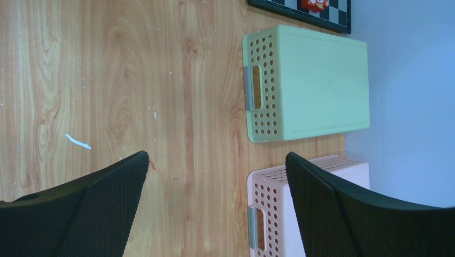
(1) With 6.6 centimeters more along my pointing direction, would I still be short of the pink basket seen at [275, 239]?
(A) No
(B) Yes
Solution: A
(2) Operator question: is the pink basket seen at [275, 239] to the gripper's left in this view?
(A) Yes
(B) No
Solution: B
